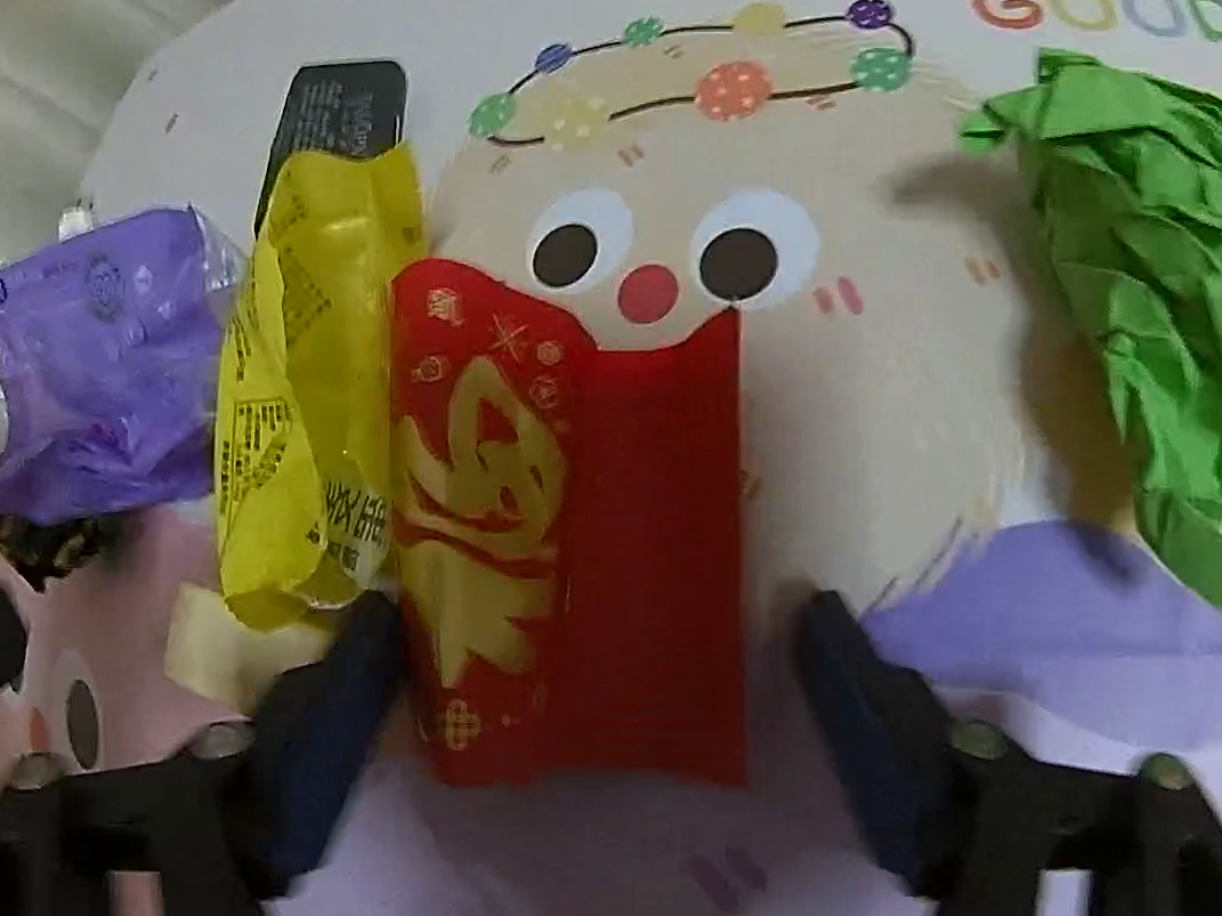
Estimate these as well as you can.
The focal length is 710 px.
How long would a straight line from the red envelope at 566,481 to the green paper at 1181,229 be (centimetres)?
Around 12 centimetres
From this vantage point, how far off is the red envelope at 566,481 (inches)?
Around 5 inches
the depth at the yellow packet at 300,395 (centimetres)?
Around 12 centimetres
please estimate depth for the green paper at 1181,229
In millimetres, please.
Around 73 millimetres
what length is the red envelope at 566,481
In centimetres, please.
Around 9 centimetres
